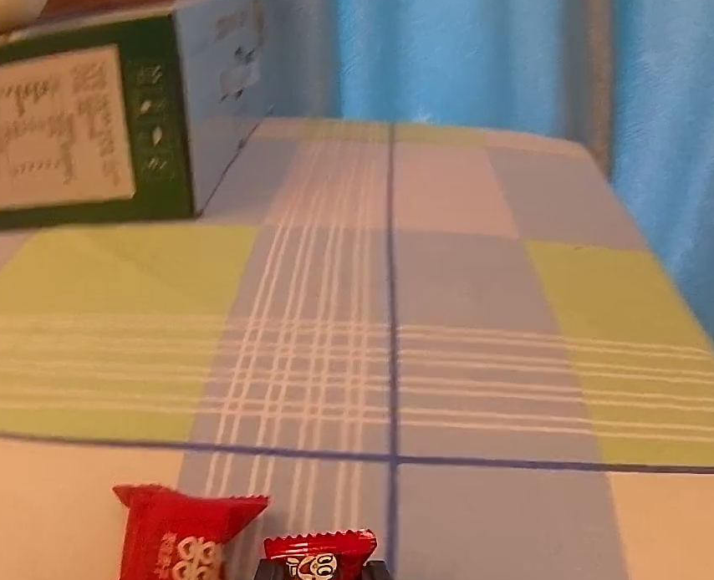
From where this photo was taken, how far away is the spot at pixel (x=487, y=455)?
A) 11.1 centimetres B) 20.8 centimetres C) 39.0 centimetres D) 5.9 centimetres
B
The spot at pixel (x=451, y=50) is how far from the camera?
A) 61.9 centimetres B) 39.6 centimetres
A
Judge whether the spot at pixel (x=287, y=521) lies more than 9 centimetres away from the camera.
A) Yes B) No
A
